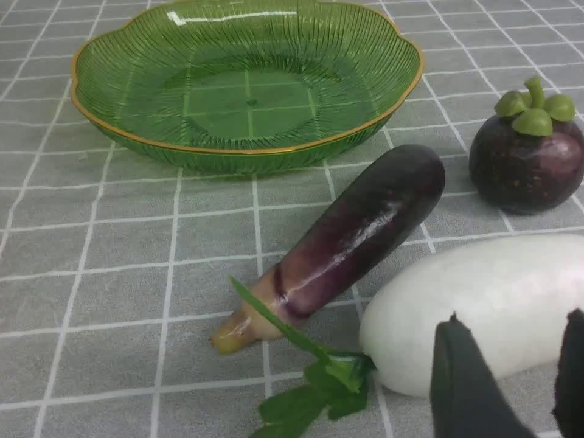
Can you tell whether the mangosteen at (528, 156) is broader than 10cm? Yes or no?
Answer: No.
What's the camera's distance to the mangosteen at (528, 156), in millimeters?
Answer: 298
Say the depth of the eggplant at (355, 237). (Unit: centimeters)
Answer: 27.2
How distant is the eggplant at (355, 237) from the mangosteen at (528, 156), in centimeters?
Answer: 10.8
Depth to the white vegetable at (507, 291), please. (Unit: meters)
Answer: 0.216
